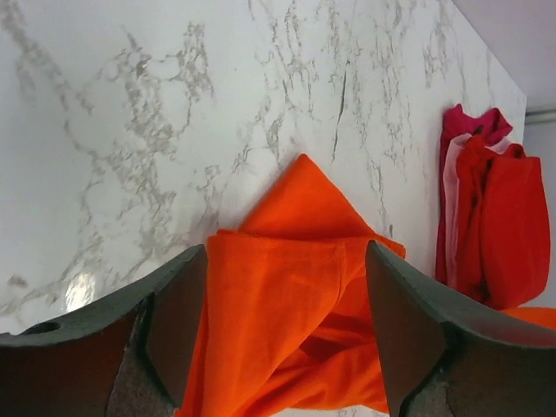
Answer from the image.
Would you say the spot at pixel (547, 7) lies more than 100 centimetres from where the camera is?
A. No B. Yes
A.
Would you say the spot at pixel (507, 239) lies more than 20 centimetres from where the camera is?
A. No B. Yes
B.
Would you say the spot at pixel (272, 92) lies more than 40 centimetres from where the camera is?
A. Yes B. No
B.
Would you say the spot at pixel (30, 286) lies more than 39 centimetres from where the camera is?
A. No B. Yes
A.
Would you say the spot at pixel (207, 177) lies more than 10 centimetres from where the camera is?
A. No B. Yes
B.
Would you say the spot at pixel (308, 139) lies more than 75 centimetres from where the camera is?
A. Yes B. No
B.
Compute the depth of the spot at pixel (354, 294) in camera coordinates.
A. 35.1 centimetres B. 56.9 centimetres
A.
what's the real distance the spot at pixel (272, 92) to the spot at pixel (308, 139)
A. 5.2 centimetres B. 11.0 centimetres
A.
